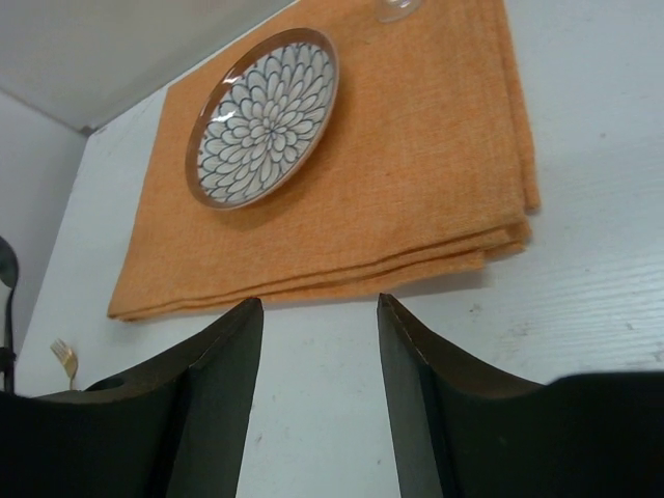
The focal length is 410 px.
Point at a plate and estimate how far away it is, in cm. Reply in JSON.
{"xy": [261, 121], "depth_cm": 44.3}
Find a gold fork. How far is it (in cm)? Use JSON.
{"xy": [65, 355], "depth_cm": 54.4}
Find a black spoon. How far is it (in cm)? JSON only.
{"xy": [7, 256], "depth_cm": 34.5}
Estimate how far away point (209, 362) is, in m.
0.09
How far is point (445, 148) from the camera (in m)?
0.30
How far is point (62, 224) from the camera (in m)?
0.72
